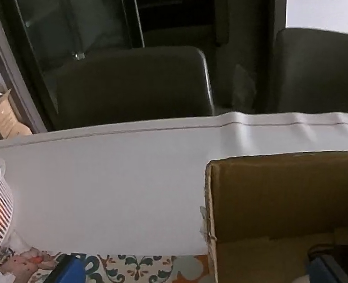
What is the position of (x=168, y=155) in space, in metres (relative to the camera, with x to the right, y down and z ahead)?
(-0.010, 0.024, 0.487)

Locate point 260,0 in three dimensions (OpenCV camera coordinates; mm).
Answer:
(436, -772, 1294)

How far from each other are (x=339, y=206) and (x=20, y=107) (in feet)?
5.828

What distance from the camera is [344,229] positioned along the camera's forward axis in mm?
300

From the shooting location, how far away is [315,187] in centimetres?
25.3

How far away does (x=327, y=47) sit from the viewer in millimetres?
619

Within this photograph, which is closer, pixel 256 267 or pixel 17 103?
pixel 256 267

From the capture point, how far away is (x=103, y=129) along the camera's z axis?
0.575 m

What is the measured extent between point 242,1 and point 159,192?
1.287 m

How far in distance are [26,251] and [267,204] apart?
31.7cm

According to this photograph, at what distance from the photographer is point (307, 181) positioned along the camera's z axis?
0.248 meters

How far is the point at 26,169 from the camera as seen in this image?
0.523 metres

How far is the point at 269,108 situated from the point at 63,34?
3.988 ft

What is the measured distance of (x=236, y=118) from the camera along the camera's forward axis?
1.739ft

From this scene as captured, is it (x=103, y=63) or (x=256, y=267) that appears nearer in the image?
(x=256, y=267)

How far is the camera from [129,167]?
47.7cm

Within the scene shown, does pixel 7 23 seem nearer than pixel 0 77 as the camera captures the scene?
Yes
